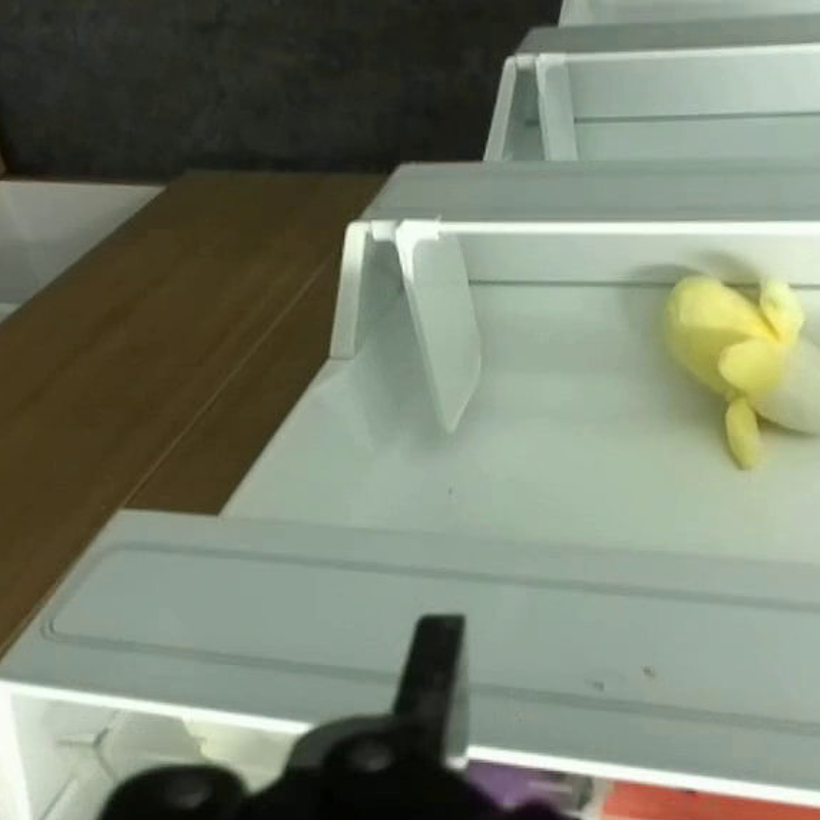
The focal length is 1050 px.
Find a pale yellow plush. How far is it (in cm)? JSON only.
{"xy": [739, 341], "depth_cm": 62.2}
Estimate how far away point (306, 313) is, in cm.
129.0
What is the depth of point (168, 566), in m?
0.389
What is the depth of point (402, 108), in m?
1.614
